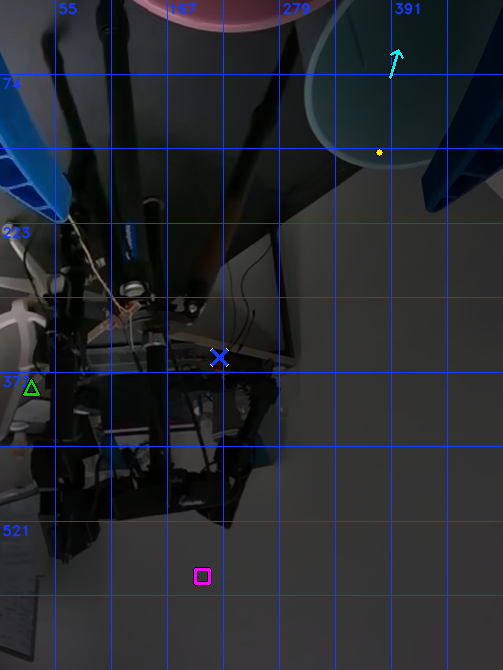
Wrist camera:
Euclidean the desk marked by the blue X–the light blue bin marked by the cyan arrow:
1.34m
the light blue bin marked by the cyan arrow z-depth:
0.38m
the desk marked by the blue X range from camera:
1.67m
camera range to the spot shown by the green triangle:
1.83m
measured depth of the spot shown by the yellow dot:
0.36m
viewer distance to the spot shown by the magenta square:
2.06m
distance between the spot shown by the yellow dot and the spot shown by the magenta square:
2.11m
